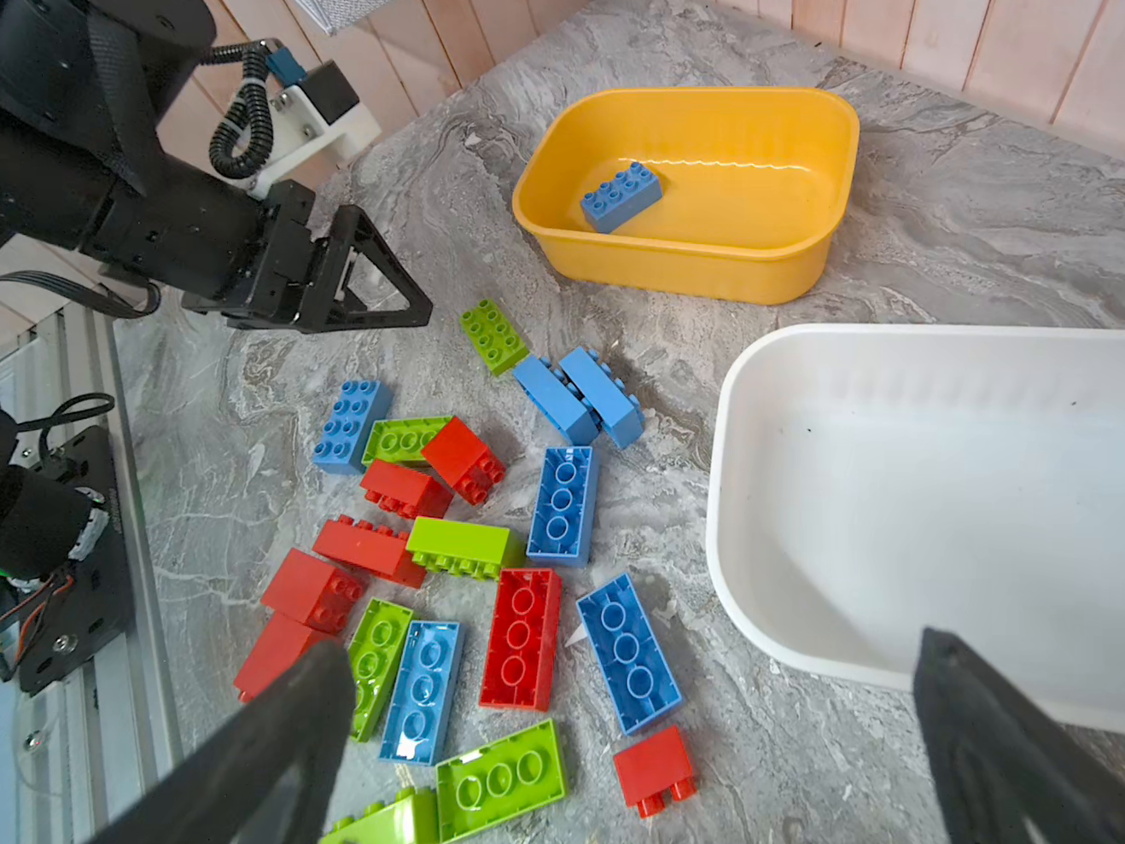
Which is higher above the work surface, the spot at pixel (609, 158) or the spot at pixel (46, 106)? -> The one that's higher is the spot at pixel (46, 106).
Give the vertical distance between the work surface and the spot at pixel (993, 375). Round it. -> The spot at pixel (993, 375) is 3 cm above the work surface.
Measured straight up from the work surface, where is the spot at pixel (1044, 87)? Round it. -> Relative to the work surface, the height of the spot at pixel (1044, 87) is 0 cm.
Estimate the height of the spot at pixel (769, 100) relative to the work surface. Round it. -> The spot at pixel (769, 100) is 6 cm above the work surface.
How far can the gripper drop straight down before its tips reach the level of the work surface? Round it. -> The fingertips are 23 cm off the work surface.
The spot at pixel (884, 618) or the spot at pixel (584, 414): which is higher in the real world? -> The one that's higher is the spot at pixel (584, 414).
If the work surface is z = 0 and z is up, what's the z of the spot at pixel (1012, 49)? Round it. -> The spot at pixel (1012, 49) is 2 cm above the work surface.
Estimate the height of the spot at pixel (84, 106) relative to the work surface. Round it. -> The spot at pixel (84, 106) is 26 cm above the work surface.
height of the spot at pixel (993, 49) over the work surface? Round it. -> The spot at pixel (993, 49) is 2 cm above the work surface.
